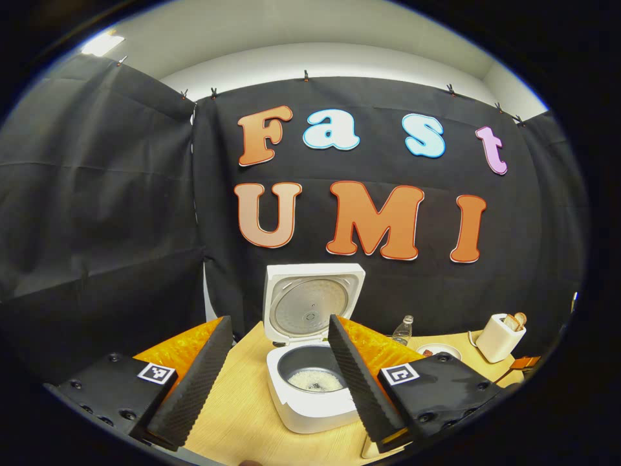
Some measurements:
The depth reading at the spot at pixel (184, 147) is 85.1 cm.
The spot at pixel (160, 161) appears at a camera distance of 69.7 cm.
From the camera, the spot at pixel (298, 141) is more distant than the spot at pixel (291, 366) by 35.9 cm.
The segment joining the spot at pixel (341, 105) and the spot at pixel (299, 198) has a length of 51.8 cm.
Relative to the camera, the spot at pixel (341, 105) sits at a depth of 74.0 cm.
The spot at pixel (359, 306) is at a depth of 79.5 cm.
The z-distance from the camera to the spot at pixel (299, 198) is 81.7 cm.
